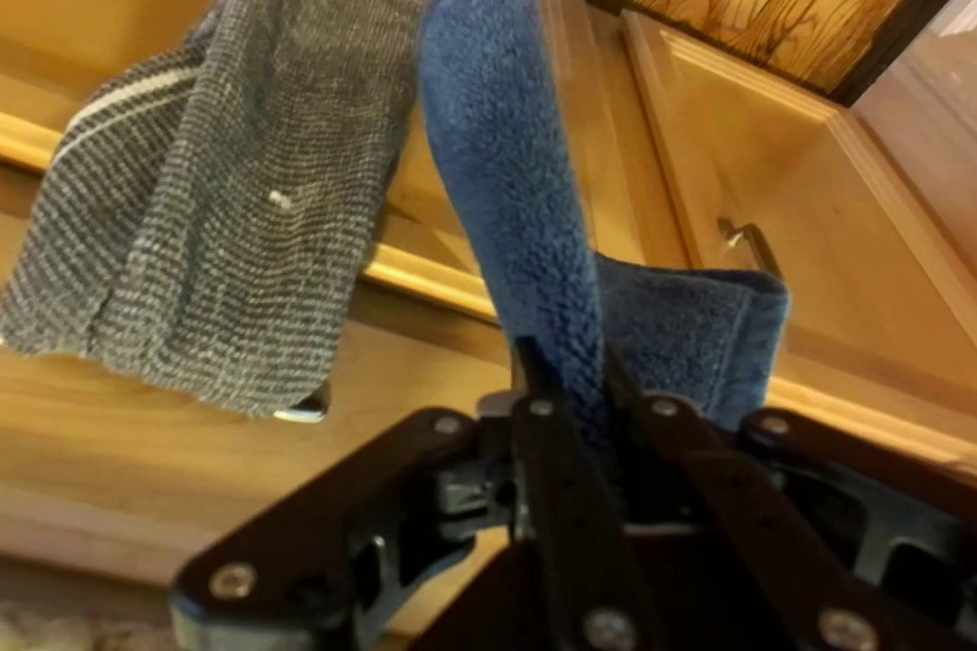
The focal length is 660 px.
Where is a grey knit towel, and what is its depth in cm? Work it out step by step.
Location: (207, 209)
Edges: (68, 126), (375, 226)
Span in pixels = √((375 - 68)² + (226 - 126)²) = 323 px
True span ≈ 11.5 cm
Depth = focal length · true span / span in pixels = 660 · 11.5 / 323 = 23.5 cm
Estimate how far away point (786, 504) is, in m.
0.09
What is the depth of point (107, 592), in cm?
18.6
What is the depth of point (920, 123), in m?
0.75
